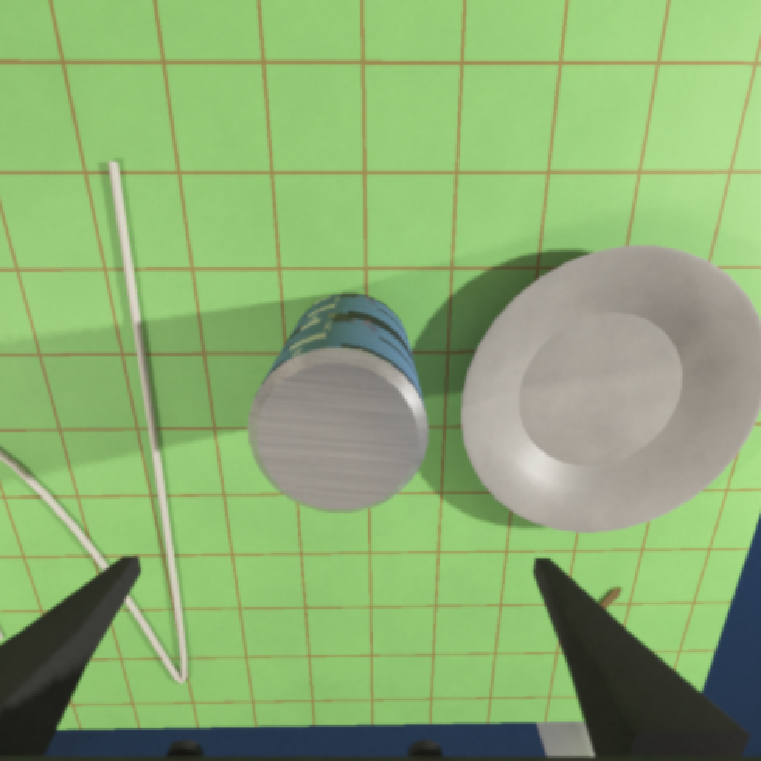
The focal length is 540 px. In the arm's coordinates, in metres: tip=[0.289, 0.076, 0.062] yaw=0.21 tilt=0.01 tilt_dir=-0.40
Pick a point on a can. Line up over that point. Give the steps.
Can: pixel (340, 409)
Spot straight below the gripper: (348, 452)
Error right in the picture ≈ -0.003 m
Error up in the picture ≈ 0.017 m
Picture right, in the arm's axes = (cos(yaw), sin(yaw)) = (cos(0.21), sin(0.21)) = (0.978, 0.208)
Picture up, in the arm's axes = (-sin(yaw), cos(yaw)) = (-0.208, 0.978)
Move = error right × picture right + error up × picture up = -0.003 × (0.978, 0.208) + 0.017 × (-0.208, 0.978) = (-0.006, 0.016) m
New position = tip + move = (0.289, 0.076) + (-0.006, 0.016) = (0.283, 0.092) m
Distance to move = √((-0.006)² + 0.016²) = 0.017 m
Lined up already (within 0.02 m)? 0.017 < 0.02, so yes
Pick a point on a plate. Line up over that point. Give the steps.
Plate: pixel (614, 389)
Spot straight below the gripper: (348, 452)
Error right in the picture ≈ 0.149 m
Error up in the picture ≈ -0.015 m, after correcting for the viewing angle (in raw pixels, the point is above the landing spot)
Picture right, in the arm's axes = (cos(yaw), sin(yaw)) = (cos(0.21), sin(0.21)) = (0.978, 0.208)
Picture up, in the arm's axes = (-sin(yaw), cos(yaw)) = (-0.208, 0.978)
Move = error right × picture right + error up × picture up = 0.149 × (0.978, 0.208) + (-0.015) × (-0.208, 0.978) = (0.149, 0.016) m
New position = tip + move = (0.289, 0.076) + (0.149, 0.016) = (0.438, 0.092) m
Distance to move = √(0.149² + 0.016²) = 0.150 m
Lined up already (within 0.02 m)? 0.150 ≥ 0.02, so no
